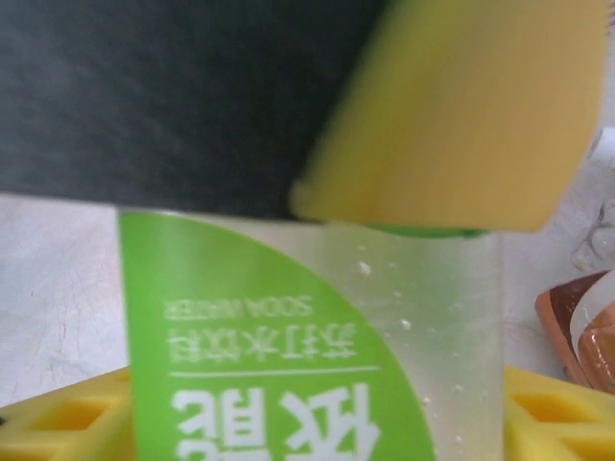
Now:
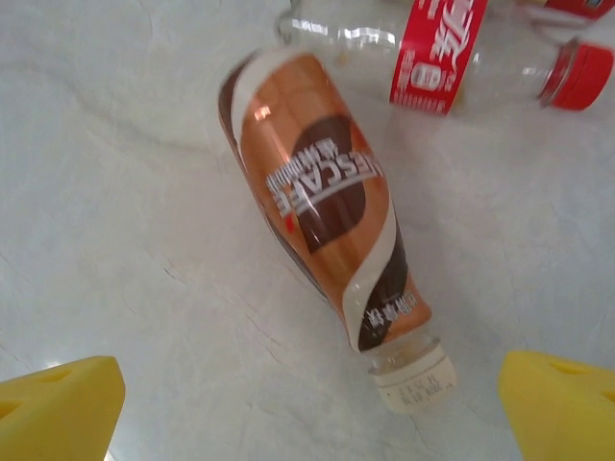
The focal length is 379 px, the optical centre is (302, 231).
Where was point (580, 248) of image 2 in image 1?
out of view
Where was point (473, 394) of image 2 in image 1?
out of view
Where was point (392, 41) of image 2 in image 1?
out of view
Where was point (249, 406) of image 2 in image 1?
out of view
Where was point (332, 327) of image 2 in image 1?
out of view
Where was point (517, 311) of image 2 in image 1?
out of view
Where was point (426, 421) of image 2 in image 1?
out of view
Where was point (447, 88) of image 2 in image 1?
out of view
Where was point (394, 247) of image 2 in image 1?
out of view
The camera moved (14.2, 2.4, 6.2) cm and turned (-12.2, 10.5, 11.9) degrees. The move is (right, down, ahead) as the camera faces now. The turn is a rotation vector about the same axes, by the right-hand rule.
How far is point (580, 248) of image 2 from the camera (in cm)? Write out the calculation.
In image 1: out of view, so can't triangulate
Estimated depth ≈ 18.5 cm
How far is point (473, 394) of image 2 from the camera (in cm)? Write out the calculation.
In image 1: out of view, so can't triangulate
Estimated depth ≈ 16.8 cm
